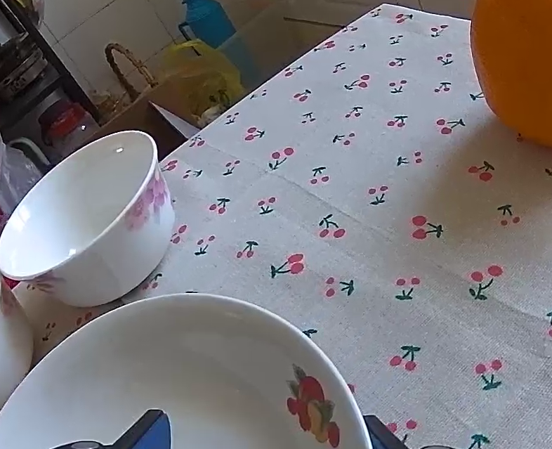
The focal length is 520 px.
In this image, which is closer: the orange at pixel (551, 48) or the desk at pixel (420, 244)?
The nearer one is the orange.
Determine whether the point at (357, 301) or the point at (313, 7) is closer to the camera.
Looks like the point at (357, 301).
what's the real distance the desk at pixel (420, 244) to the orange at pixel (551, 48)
Somewhere around 105 millimetres.
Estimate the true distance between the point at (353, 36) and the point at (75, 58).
Roughly 1429 millimetres in a straight line.
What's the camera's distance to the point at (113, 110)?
1347 millimetres or so.
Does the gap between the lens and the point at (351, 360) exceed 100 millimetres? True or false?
True.
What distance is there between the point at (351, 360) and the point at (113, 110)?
About 1292 millimetres apart.
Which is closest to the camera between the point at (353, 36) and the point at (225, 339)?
That would be the point at (225, 339).
